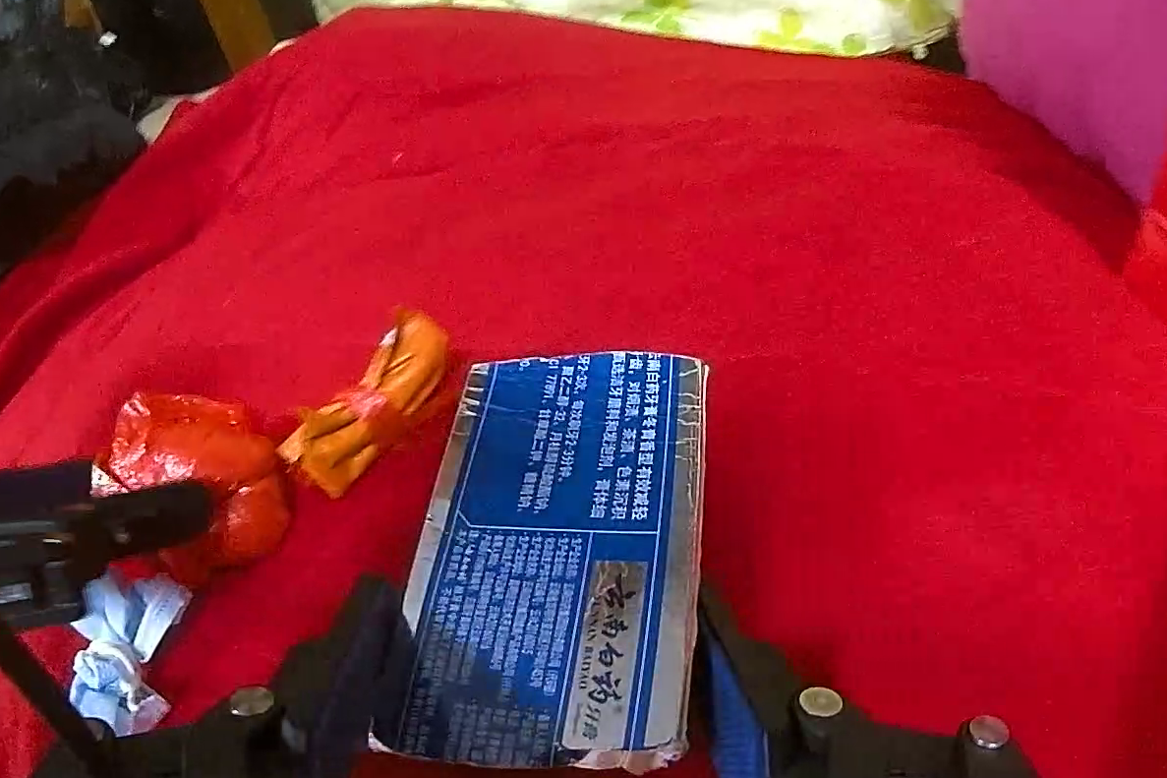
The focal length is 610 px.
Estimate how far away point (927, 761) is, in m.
0.061
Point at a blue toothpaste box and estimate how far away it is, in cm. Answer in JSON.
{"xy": [554, 583], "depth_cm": 10.5}
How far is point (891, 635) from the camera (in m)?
0.127
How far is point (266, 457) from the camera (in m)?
0.202
